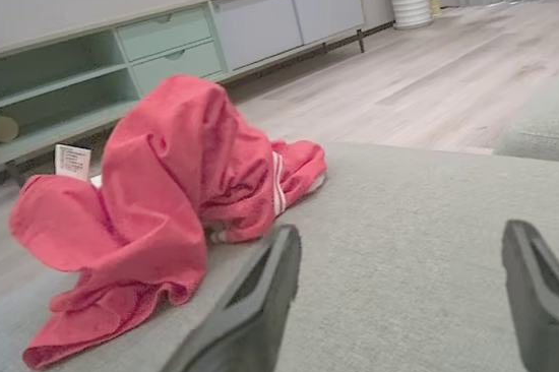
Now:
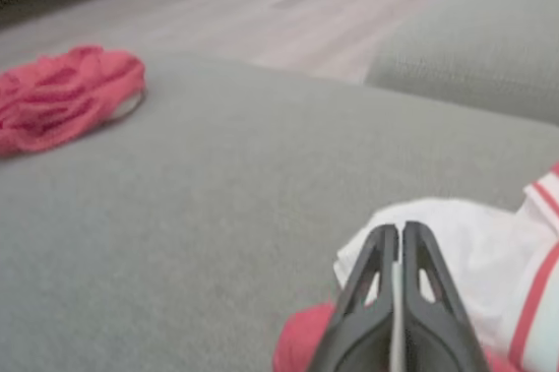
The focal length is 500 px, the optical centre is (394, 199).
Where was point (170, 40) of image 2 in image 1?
[292, 138]
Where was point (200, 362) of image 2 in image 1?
[446, 364]
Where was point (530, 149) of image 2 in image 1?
out of view
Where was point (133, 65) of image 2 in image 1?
[317, 150]
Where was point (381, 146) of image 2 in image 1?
[546, 200]
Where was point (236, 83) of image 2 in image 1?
[399, 160]
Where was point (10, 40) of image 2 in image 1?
hidden
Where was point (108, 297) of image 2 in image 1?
[353, 320]
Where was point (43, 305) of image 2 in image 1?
[302, 327]
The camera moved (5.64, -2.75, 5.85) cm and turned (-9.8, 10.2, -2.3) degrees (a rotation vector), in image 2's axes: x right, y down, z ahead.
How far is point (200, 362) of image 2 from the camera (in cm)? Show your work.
Match in image 1: (446, 364)
Lens distortion: small
With the camera's turn undone = (446, 364) rotated by (9.8, -10.2, 2.3) degrees = (352, 273)
Shift in x = 352 - 200 = 152 px
Pixels from centre = 352 - 394 = -42 px
Depth = (focal length * move right - pixels from centre * move ahead) / shift = (500 * 5.64 - (-42) * 5.85) / 152 = (2820 - (-245.7)) / 152 = 3065.7 / 152 = 20.2 cm
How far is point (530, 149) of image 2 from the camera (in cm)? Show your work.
Match in image 1: out of view, so can't triangulate
Depth by eye ~ 32.3 cm
